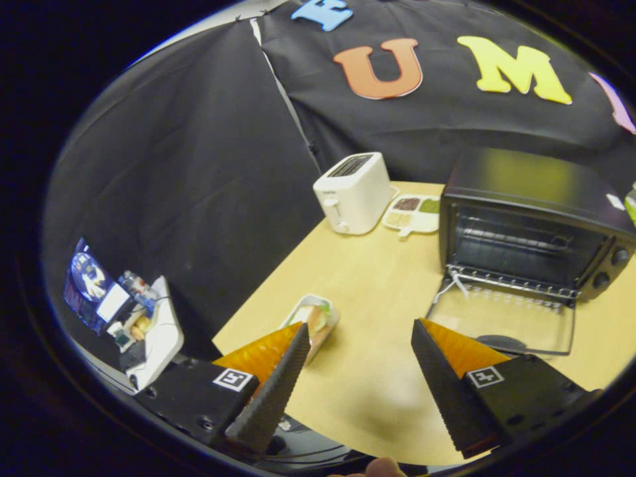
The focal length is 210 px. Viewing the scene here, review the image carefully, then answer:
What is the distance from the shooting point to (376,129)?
0.644 meters

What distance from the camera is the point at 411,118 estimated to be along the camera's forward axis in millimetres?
547

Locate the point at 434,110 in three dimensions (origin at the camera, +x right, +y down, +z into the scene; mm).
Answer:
(336, -476, 479)

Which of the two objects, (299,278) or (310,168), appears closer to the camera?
(299,278)

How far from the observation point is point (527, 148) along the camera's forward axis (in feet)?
1.123

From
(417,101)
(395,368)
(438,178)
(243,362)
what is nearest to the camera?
(243,362)

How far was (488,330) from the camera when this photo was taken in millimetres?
223

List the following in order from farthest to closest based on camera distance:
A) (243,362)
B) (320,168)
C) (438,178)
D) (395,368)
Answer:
1. (320,168)
2. (438,178)
3. (395,368)
4. (243,362)

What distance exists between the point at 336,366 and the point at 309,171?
874 millimetres

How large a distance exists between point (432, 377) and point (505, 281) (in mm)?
304

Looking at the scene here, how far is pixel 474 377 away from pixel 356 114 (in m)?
0.831

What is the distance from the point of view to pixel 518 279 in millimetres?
232

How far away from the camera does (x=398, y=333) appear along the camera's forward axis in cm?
30.6

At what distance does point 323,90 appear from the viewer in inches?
24.25

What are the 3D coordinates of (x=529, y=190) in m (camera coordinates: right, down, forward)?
(0.289, -0.083, 0.178)

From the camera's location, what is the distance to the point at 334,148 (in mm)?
783

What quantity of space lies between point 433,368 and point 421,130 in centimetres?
73.7

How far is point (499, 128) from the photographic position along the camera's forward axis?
1.231ft

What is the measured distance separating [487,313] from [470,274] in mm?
87

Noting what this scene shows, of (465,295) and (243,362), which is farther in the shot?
(465,295)

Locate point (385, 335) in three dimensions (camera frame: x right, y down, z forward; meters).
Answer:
(0.106, 0.190, 0.314)

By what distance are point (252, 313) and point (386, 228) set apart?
42.6 cm

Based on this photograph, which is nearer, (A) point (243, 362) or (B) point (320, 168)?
(A) point (243, 362)
